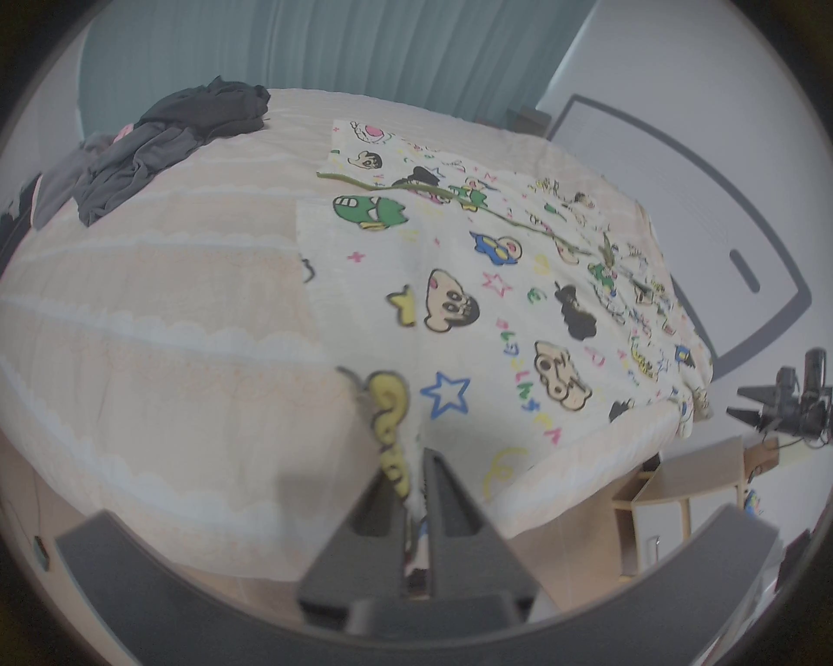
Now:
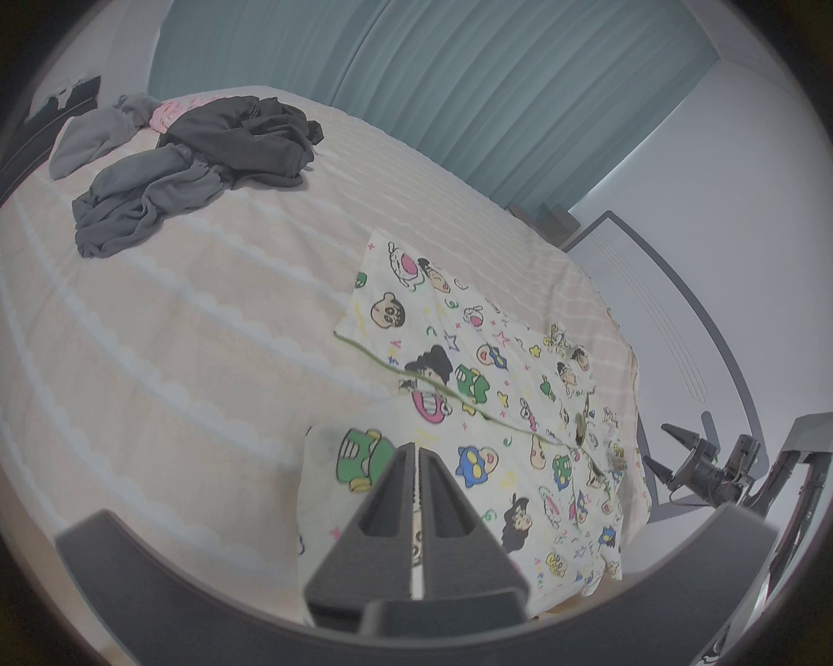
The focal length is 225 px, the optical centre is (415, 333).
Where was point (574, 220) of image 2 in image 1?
[544, 114]
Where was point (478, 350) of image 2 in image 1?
[466, 180]
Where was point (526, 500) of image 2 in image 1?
[573, 288]
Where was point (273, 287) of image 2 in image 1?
[258, 167]
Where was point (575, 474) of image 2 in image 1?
[619, 288]
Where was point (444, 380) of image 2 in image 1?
[433, 184]
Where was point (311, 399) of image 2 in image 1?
[304, 208]
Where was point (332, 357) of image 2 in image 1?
[320, 187]
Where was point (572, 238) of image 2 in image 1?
[548, 130]
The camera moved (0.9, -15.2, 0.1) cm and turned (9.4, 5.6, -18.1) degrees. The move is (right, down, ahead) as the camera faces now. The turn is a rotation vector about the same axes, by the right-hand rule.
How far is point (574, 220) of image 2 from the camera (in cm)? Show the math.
Match in image 1: (544, 114)
Lens distortion: too large to triangulate
Depth ~ 118.6 cm
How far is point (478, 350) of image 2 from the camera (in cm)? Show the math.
Match in image 1: (466, 180)
Lens distortion: too large to triangulate
Depth ~ 29.1 cm
